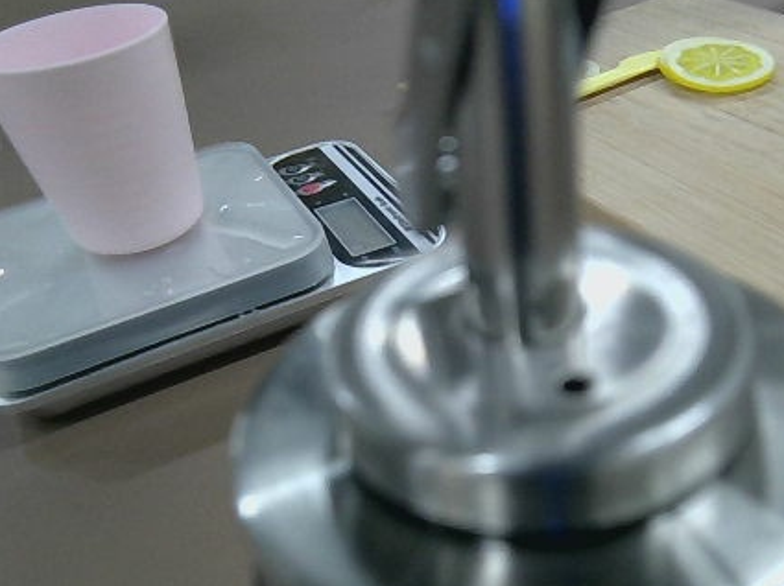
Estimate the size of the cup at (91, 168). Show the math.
True size: about 10.1 cm
Edge pixels: (60, 14), (109, 252)
Apparent size = sqrt((109 - 60)^2 + (252 - 14)^2) = 243 px
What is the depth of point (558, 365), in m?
0.144
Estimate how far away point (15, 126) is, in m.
0.315
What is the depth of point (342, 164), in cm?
44.9
